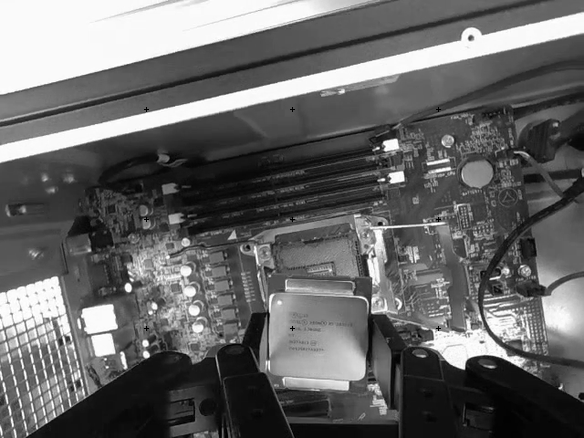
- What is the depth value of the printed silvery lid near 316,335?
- 14.1cm or so.
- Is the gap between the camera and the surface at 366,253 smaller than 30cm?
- yes
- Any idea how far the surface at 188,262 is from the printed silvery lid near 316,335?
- I get 15.0cm.
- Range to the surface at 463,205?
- Approximately 24.3cm.
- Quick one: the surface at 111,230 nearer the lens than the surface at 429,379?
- no
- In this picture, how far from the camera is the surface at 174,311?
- Looks like 26.8cm.
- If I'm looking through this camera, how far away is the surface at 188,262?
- 26.3cm.
